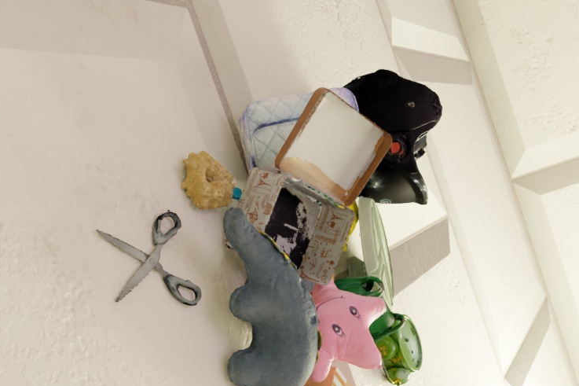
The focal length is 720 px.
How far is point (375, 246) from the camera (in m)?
1.339
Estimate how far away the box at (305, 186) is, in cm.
107.5
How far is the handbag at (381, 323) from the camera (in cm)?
124.8
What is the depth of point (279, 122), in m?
1.111
